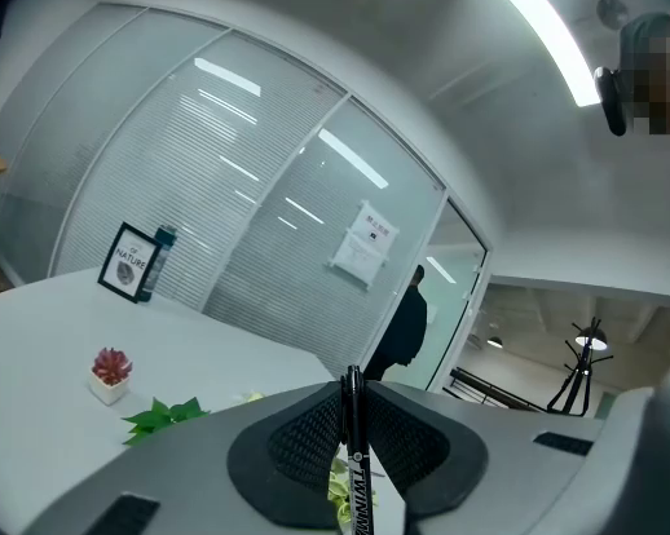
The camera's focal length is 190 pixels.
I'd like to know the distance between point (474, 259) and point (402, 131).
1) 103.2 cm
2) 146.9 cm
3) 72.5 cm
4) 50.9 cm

2

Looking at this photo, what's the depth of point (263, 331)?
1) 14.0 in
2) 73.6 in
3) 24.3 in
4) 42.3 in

4

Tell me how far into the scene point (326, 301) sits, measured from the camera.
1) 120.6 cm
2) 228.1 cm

1

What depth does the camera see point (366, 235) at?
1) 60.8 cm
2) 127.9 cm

2

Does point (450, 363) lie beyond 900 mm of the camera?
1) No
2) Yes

2

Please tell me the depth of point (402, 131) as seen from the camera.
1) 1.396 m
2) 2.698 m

1

